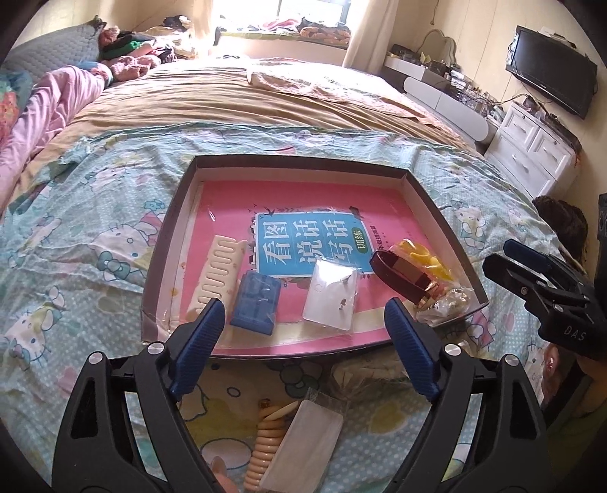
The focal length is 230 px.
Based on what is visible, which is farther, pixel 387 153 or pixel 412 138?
pixel 412 138

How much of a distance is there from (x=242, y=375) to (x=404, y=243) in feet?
0.66

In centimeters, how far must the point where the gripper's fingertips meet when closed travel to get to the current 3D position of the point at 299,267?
8.6

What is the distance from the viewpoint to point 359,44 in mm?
1830

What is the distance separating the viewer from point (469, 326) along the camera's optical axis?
0.651 feet

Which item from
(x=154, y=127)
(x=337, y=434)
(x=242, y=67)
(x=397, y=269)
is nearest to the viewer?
(x=337, y=434)

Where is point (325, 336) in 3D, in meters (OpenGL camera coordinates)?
(0.018, -0.075, -0.176)

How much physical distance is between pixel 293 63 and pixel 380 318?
152.8cm

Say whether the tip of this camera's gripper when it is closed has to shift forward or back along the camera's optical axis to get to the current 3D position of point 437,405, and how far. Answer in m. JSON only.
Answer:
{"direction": "back", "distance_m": 0.084}

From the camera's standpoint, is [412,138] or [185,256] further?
[412,138]

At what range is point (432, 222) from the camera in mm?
272

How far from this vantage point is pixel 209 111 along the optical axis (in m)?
0.46

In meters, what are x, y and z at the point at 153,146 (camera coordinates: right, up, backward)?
(-0.266, 0.170, -0.329)

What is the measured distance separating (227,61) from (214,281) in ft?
4.92

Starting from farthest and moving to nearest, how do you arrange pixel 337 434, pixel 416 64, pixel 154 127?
pixel 416 64 > pixel 154 127 > pixel 337 434

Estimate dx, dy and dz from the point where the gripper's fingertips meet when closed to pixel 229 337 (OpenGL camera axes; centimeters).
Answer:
(-5.3, -3.5, -2.4)

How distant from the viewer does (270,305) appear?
0.16m

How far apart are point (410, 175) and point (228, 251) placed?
27.8 cm

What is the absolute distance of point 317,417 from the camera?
11.7 cm

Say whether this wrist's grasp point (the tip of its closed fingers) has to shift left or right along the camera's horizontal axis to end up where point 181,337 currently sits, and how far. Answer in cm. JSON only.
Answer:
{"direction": "left", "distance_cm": 4.6}

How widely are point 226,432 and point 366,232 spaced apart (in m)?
0.24

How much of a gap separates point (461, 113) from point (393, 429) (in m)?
1.90

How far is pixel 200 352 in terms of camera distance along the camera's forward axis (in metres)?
0.08

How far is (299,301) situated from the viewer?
19.4cm

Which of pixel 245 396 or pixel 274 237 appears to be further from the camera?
pixel 274 237

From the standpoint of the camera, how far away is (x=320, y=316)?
0.576 feet

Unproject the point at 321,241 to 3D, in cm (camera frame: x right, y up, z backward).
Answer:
(1.9, 0.1, -23.9)
